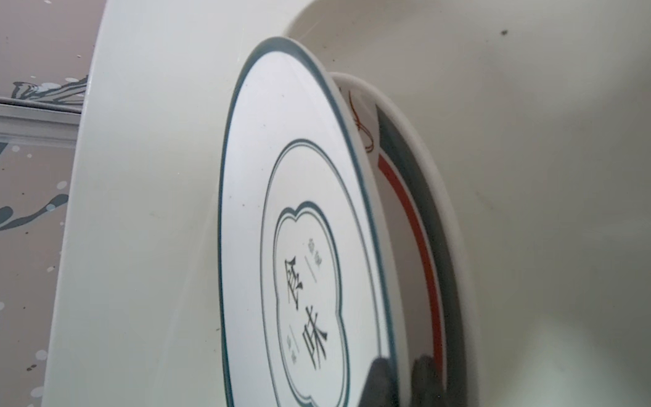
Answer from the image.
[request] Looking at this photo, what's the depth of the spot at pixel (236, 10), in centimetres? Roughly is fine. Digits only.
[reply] 17
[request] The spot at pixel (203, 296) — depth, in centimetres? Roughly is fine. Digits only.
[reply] 26
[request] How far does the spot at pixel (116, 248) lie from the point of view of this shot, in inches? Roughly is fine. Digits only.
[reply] 10
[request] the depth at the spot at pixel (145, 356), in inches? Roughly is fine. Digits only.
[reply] 10
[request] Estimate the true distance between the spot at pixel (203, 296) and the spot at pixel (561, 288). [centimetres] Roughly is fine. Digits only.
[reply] 21
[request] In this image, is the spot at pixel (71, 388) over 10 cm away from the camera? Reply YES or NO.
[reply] YES
